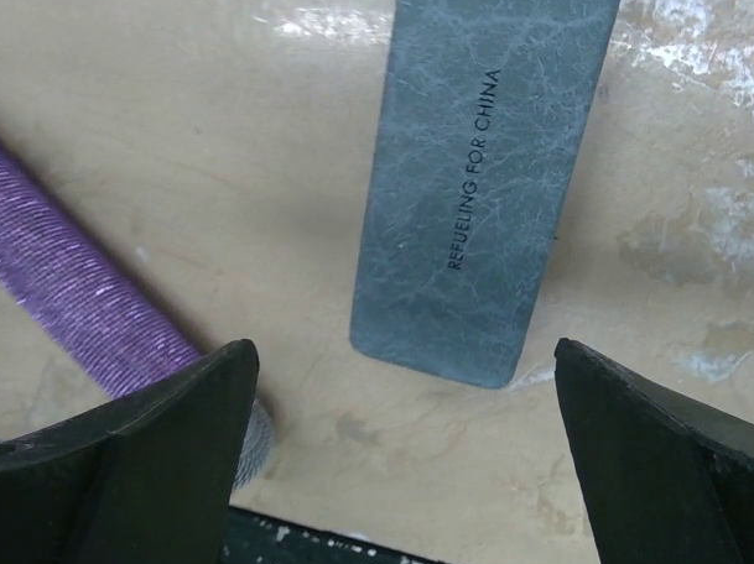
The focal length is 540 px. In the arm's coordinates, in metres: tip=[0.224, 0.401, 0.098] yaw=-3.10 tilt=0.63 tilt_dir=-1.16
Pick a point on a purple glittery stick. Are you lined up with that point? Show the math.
Purple glittery stick: at (126, 344)
Where the gripper would land if it went straight down: (440, 328)
Gap right in the picture ≈ -0.140 m
Gap up in the picture ≈ -0.017 m
Picture right, in the arm's axes = (cos(yaw), sin(yaw)) = (cos(-3.10), sin(-3.10)) = (-0.999, -0.042)
Picture up, in the arm's axes = (-sin(yaw), cos(yaw)) = (0.042, -0.999)
Move = gap right · picture right + gap up · picture up = -0.140 · (-0.999, -0.042) + (-0.017) · (0.042, -0.999) = (0.139, 0.023) m
New position = tip + move = (0.224, 0.401) + (0.139, 0.023) = (0.363, 0.424) m
Length of the move = √(0.139² + 0.023²) = 0.141 m
Lined up (within 0.02 m)? 0.141 ≥ 0.02, so no
